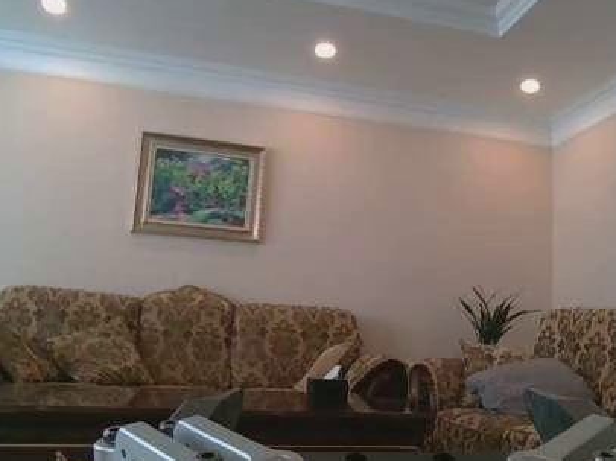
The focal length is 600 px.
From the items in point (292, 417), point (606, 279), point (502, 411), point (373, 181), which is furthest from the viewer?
point (373, 181)

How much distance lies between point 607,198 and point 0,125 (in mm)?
3856

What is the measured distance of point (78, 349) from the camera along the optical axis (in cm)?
311.1

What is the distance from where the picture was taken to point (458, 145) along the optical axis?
434.6cm

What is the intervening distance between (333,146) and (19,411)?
2928 mm

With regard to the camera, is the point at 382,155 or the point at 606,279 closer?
the point at 606,279

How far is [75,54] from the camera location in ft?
12.886

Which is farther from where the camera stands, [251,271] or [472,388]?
[251,271]

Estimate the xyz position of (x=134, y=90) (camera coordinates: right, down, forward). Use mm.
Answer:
(-1108, -895, 3975)

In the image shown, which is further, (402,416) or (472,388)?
(472,388)

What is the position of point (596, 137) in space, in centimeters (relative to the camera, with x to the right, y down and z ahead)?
(199.3, -64.2, 398.8)

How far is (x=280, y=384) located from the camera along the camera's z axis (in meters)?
3.377

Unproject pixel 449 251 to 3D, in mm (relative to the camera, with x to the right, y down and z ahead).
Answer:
(1006, 154, 4168)

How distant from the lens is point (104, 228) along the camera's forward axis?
3777 mm

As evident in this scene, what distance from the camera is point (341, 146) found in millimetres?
4168

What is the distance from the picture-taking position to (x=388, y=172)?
13.765 feet

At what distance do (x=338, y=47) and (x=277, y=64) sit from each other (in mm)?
491

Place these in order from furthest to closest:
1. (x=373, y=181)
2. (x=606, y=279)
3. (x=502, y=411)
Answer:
(x=373, y=181)
(x=606, y=279)
(x=502, y=411)

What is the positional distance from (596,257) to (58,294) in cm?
334.6

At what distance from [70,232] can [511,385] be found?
273.9 cm

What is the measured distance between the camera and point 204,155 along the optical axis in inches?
156.20

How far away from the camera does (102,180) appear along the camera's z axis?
12.564 ft

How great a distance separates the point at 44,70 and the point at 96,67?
0.999ft
